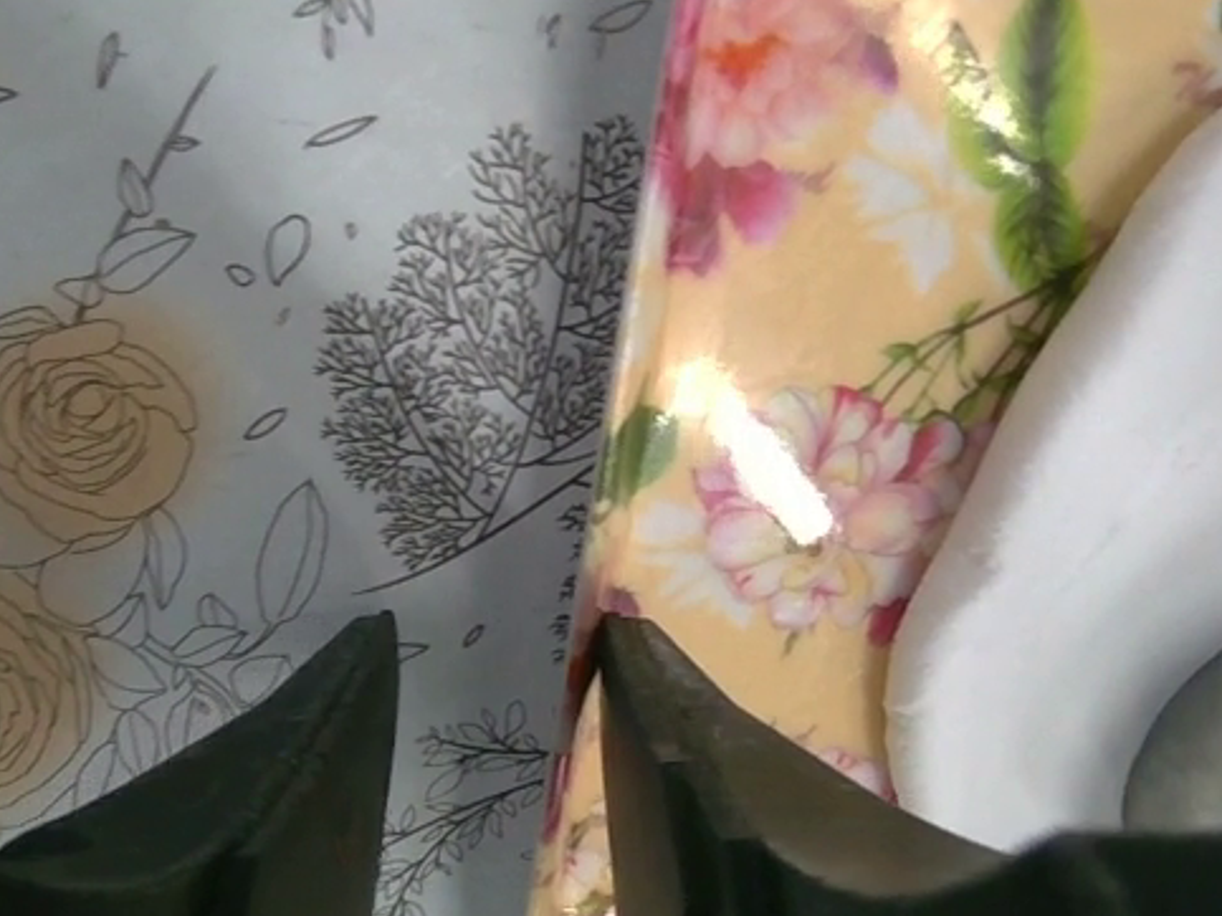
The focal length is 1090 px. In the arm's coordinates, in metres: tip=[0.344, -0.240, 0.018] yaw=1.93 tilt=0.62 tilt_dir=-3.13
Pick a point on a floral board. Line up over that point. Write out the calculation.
Floral board: at (957, 49)
Going straight down, the gripper lands at: (493, 624)
Error right in the image ≈ 0.060 m
Error up in the image ≈ 0.077 m
Image right, in the arm's axes = (cos(yaw), sin(yaw)) = (cos(1.93), sin(1.93)) = (-0.352, 0.936)
Image up, in the arm's axes = (-sin(yaw), cos(yaw)) = (-0.936, -0.352)
Move = error right · image right + error up · image up = 0.060 · (-0.352, 0.936) + 0.077 · (-0.936, -0.352) = (-0.093, 0.029) m
Goal = tip + move = (0.344, -0.240) + (-0.093, 0.029) = (0.251, -0.211) m
Length of the move = √((-0.093)² + 0.029²) = 0.097 m
Lined up before moving (within 0.02 m)? 0.097 ≥ 0.02, so no
